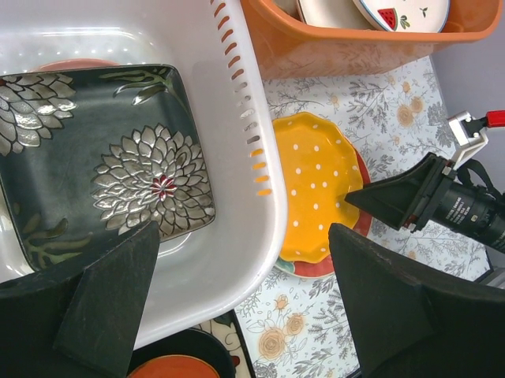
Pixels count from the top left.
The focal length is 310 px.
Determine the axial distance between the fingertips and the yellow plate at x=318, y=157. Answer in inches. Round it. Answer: 9 in.
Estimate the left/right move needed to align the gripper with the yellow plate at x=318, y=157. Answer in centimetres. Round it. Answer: Right: 10 cm.
